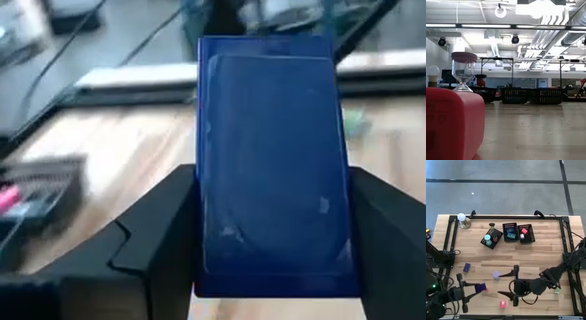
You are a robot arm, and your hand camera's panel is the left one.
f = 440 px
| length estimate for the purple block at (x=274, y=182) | 6 cm. |
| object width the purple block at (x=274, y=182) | 3 cm. |
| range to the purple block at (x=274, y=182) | 10 cm. |
